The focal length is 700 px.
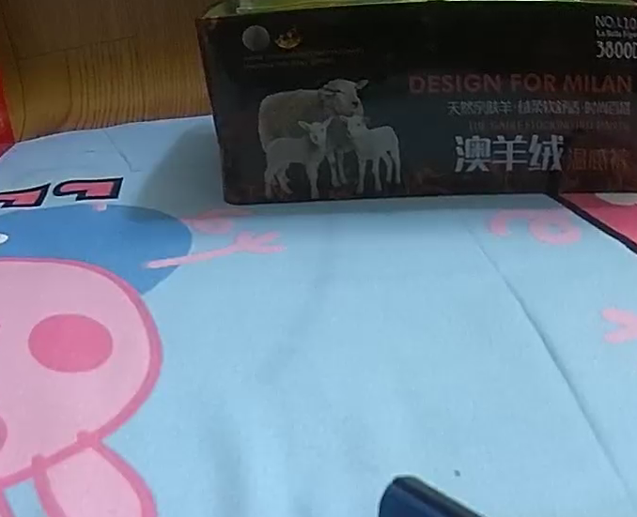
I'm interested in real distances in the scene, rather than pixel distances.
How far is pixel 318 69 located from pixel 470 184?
0.08m

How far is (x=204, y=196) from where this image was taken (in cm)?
31.0

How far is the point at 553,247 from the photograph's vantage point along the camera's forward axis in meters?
0.25

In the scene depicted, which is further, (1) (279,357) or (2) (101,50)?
(2) (101,50)

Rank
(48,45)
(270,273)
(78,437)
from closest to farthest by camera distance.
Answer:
(78,437)
(270,273)
(48,45)

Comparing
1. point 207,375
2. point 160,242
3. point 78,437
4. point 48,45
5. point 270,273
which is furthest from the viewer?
point 48,45

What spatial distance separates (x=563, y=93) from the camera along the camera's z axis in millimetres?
275

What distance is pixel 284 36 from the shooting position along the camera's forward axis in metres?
0.27

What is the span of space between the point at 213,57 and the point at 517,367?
0.561 ft

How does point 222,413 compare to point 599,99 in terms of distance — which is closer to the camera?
point 222,413

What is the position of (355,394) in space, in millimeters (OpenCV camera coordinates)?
(11, 36, 186)

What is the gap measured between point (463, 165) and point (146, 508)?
19.7 centimetres

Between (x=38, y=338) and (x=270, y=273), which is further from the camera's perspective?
(x=270, y=273)

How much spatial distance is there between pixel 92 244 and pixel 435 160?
147 millimetres

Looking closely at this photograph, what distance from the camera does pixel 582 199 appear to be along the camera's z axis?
0.29 meters

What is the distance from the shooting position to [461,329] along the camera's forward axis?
0.21 metres

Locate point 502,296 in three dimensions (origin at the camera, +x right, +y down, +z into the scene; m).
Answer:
(0.061, 0.012, 0.225)

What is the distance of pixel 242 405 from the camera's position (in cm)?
18.4

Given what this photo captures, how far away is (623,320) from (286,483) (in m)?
0.12

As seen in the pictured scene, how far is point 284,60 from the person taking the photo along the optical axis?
272 millimetres

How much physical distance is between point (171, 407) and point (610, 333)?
135 mm

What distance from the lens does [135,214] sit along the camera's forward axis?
29.8 centimetres

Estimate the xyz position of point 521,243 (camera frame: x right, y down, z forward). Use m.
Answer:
(0.078, -0.007, 0.257)
